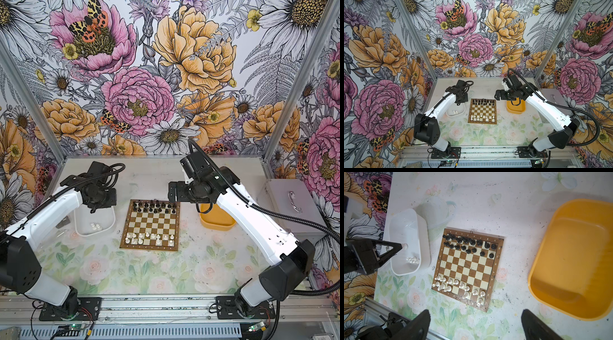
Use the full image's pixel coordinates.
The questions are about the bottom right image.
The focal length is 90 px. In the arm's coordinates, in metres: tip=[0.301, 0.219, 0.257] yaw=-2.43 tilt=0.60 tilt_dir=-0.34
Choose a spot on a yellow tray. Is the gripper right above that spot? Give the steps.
Yellow tray: pixel (576, 259)
Spot straight below the gripper: (497, 279)
Error right in the picture ≈ 0.217 m
Error up in the picture ≈ 0.060 m
Picture right, in the arm's axes = (cos(yaw), sin(yaw)) = (cos(-2.43), sin(-2.43)) = (-0.757, -0.653)
Picture up, in the arm's axes = (-sin(yaw), cos(yaw)) = (0.653, -0.757)
Move = error right × picture right + error up × picture up = 0.217 × (-0.757, -0.653) + 0.060 × (0.653, -0.757) = (-0.125, -0.187) m
Goal = tip + move = (0.301, 0.219) + (-0.125, -0.187) = (0.176, 0.032) m
Distance to move = √((-0.125)² + (-0.187)²) = 0.225 m
Lined up (within 0.02 m)? 0.225 ≥ 0.02, so no
